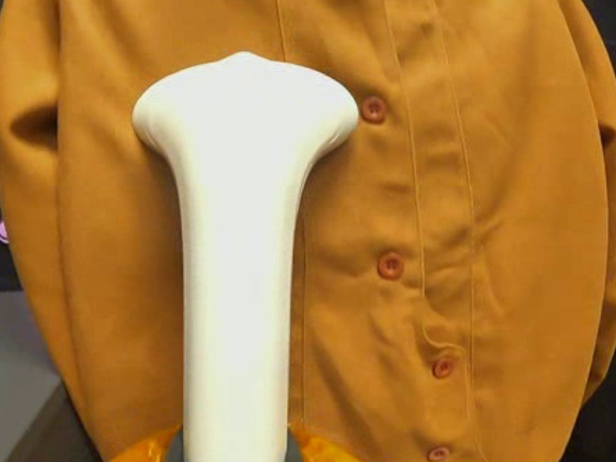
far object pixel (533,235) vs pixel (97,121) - Pixel (533,235).
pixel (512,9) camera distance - 25 cm.
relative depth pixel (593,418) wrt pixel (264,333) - 47 cm.
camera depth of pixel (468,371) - 26 cm.
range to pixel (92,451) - 24 cm.
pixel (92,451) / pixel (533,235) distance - 33 cm.
